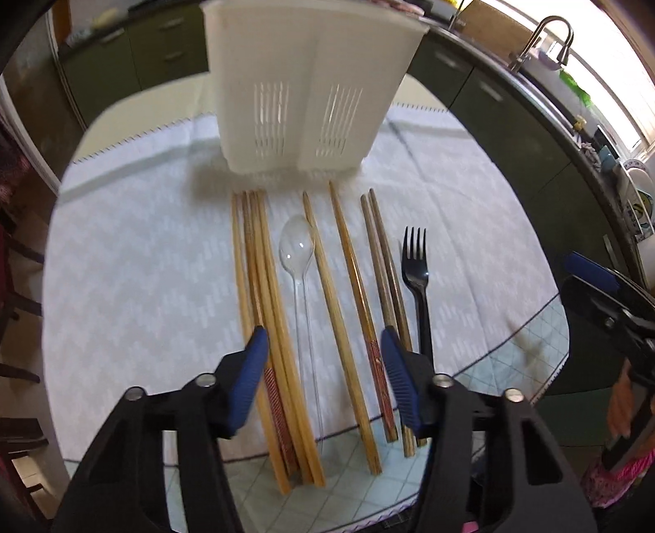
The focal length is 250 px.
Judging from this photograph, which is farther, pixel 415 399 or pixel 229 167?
pixel 229 167

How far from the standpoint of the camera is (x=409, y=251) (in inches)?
8.48

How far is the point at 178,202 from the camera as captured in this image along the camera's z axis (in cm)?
19.5

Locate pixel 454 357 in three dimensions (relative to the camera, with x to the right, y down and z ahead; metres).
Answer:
(0.108, 0.077, 0.187)

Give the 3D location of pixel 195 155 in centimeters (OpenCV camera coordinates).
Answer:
(-13.5, -11.4, 21.8)

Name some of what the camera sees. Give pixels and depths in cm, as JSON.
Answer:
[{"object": "utensil holder", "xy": [302, 94], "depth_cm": 14.9}]

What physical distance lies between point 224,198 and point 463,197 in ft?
0.851

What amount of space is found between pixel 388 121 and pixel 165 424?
0.363 metres

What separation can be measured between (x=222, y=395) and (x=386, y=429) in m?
0.140

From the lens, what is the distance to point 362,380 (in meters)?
0.169

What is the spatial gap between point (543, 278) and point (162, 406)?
0.392 m

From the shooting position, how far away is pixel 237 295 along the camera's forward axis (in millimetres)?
176

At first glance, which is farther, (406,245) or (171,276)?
(406,245)

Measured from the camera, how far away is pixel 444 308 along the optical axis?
0.202m

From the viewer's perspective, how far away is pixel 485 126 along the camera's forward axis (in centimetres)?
60.4

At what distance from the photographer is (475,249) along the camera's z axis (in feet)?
0.772

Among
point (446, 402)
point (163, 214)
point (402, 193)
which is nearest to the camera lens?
point (446, 402)

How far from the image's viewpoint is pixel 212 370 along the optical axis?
0.152m
